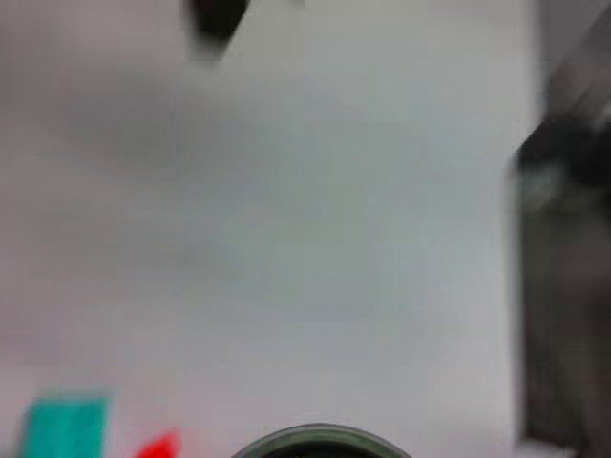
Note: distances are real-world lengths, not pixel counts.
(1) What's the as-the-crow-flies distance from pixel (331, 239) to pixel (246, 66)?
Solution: Looks like 5 inches.
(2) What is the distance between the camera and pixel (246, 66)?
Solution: That's 15 inches.
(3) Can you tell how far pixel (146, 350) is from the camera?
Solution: The camera is 11 inches from pixel (146, 350).
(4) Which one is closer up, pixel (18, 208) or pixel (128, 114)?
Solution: Pixel (18, 208) is nearer the lens.
